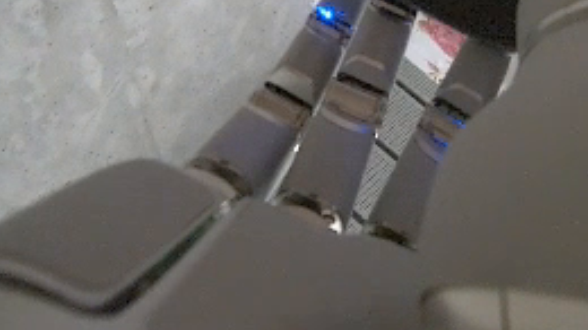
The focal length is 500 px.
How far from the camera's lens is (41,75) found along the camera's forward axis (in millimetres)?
692

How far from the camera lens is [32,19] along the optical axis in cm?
62.9

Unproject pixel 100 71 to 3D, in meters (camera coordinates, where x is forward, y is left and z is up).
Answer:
(0.760, 0.253, 0.122)

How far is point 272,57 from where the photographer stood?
1093 millimetres

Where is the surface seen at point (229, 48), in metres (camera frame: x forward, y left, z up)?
(0.954, 0.108, 0.199)

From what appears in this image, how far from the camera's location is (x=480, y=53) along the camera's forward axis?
0.133 meters

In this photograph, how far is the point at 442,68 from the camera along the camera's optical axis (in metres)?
0.599

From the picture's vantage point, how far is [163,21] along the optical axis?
78.1cm

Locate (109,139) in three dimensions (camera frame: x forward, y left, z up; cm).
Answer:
(87.0, 27.4, 4.2)

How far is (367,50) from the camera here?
13.3 cm

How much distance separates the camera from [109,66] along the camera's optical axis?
2.513 ft

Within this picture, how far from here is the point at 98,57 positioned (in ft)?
2.429
